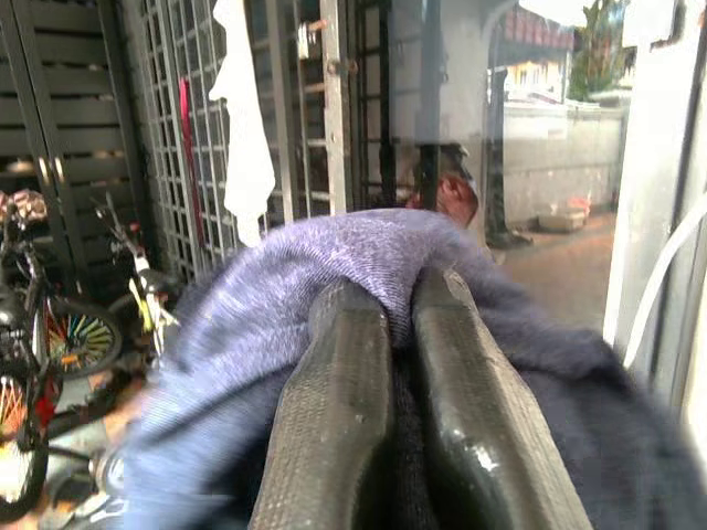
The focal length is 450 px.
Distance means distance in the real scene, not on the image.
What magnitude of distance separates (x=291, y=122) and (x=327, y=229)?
107.6 cm

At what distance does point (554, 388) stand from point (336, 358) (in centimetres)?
6.1

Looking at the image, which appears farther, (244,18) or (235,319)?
(244,18)

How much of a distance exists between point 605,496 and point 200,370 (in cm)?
8.7

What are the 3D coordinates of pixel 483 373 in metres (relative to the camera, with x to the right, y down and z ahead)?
(0.018, 0.016, 0.061)

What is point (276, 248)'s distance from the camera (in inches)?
3.90

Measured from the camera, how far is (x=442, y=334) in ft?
0.22

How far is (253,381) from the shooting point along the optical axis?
91 millimetres

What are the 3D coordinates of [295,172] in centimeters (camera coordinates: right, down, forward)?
(-13.9, -21.3, 113.5)

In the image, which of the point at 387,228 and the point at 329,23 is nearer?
the point at 387,228

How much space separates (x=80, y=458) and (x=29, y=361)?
30.4 cm

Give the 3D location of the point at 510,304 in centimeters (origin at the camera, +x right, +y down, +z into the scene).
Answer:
(4.0, 1.2, 11.0)

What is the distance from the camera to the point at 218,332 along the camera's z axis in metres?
0.10

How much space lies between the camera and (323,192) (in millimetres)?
1096

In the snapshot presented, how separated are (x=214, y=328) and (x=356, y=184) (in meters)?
1.00

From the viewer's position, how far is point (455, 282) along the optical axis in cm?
8.6

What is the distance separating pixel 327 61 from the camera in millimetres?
1006

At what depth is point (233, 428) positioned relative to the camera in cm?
8.8

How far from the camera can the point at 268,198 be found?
1238 millimetres

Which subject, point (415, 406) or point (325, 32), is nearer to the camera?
point (415, 406)

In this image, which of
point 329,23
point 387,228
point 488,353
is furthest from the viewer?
point 329,23

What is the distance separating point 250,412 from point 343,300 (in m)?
0.03

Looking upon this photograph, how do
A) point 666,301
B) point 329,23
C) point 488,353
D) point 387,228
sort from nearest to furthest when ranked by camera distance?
1. point 488,353
2. point 387,228
3. point 666,301
4. point 329,23
